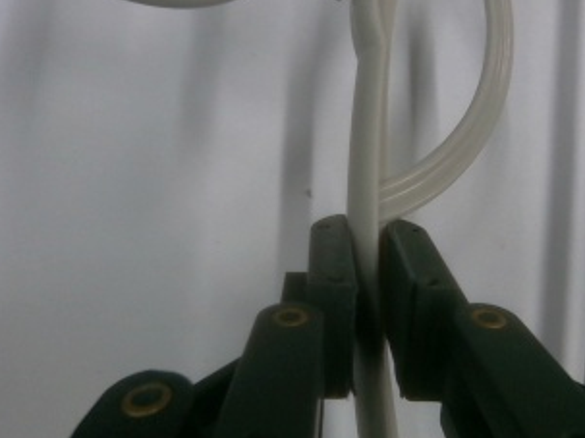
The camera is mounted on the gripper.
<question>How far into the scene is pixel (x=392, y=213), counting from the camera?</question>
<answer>Around 11 centimetres</answer>
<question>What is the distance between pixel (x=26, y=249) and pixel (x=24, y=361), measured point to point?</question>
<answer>Around 3 centimetres</answer>
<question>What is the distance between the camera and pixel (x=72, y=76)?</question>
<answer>Around 14 centimetres</answer>
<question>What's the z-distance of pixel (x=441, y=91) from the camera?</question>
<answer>Around 15 centimetres</answer>
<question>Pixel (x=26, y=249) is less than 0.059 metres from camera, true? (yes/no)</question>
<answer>No</answer>
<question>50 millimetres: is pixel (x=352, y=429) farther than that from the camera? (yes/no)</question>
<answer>Yes</answer>
